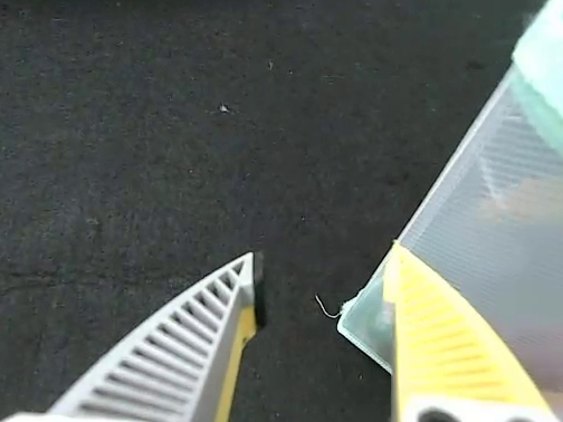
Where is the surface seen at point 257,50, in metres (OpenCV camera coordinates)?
(-0.017, -0.114, 0.356)

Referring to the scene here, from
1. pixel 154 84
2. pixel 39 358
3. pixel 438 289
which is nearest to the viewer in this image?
pixel 438 289

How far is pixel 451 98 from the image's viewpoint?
13.54 inches

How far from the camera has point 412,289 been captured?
0.372 feet

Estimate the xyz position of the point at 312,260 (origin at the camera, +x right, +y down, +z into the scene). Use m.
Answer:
(0.017, 0.028, 0.283)

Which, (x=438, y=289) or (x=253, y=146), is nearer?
(x=438, y=289)

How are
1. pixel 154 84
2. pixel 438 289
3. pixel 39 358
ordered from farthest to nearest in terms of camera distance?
1. pixel 154 84
2. pixel 39 358
3. pixel 438 289

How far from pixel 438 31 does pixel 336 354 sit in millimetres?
253

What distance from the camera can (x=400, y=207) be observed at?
0.989 ft

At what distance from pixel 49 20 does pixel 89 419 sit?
1.185 feet

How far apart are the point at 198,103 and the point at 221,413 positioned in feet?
0.842

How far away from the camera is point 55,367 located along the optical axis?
0.826 ft

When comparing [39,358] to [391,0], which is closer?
[39,358]

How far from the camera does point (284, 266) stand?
281 millimetres

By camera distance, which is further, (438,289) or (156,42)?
(156,42)

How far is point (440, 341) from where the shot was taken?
0.318ft

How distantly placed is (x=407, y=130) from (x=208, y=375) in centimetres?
26.6

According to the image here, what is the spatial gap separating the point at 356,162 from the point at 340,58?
89mm

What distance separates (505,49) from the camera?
14.56 inches

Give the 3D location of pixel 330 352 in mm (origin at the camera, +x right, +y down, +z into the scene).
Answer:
(25, 71, 261)

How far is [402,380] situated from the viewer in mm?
88

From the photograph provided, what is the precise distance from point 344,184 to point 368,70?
0.319 feet

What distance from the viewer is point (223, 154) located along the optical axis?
0.313 metres
